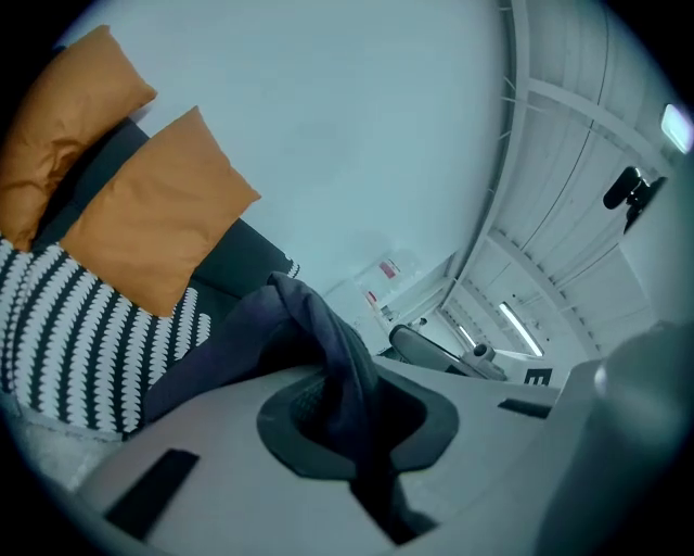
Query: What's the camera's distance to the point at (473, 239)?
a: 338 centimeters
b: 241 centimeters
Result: b
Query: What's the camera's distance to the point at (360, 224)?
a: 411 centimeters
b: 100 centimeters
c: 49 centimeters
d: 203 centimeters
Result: b
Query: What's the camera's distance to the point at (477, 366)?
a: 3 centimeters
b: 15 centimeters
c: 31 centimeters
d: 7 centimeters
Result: b
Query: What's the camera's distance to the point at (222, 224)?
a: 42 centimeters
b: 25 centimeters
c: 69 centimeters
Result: a
